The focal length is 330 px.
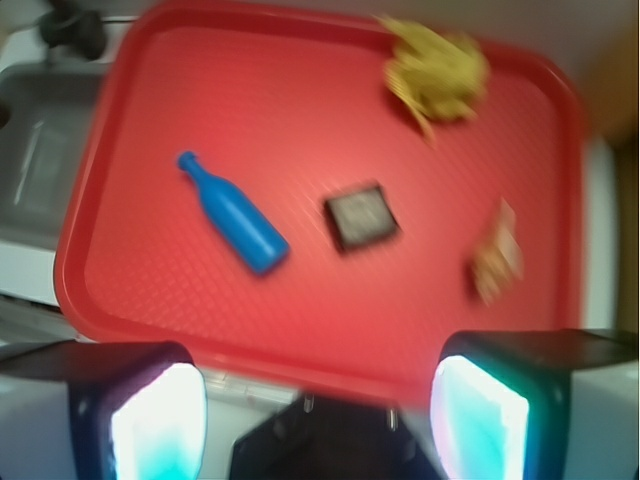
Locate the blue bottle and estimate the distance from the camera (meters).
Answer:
(233, 214), 0.269 meters

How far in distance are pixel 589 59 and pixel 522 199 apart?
152 mm

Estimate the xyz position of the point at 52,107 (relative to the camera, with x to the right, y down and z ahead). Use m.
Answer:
(-0.266, -0.145, 0.326)

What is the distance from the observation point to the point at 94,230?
288mm

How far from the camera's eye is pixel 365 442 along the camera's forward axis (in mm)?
233

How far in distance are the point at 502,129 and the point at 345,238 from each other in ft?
0.628

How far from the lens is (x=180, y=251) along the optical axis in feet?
0.935

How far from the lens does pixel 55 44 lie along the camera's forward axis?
30.0 centimetres

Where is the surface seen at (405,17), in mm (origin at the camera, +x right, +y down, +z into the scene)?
(95, -213, 295)

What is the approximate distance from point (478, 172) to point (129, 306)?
33.3 centimetres

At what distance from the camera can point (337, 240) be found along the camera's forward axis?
0.936ft

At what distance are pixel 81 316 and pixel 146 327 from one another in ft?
0.179

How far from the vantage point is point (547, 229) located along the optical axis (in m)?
0.290

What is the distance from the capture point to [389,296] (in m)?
0.281

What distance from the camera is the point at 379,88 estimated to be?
0.308 m
